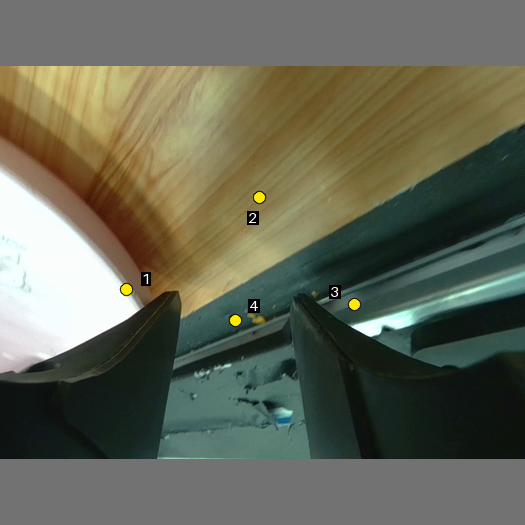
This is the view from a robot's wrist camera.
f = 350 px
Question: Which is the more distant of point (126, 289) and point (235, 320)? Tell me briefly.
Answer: I'd go with point (235, 320).

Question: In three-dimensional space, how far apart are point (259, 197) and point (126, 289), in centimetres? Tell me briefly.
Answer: 6.6 centimeters or so.

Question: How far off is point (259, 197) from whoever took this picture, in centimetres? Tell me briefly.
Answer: Somewhere near 11.1 centimeters.

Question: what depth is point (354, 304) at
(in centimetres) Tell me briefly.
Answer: The depth is 14.4 centimeters.

